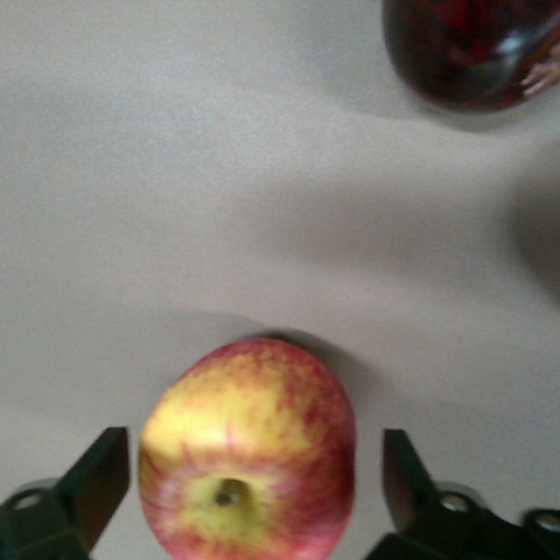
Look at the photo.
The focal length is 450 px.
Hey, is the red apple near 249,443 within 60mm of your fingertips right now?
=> Yes
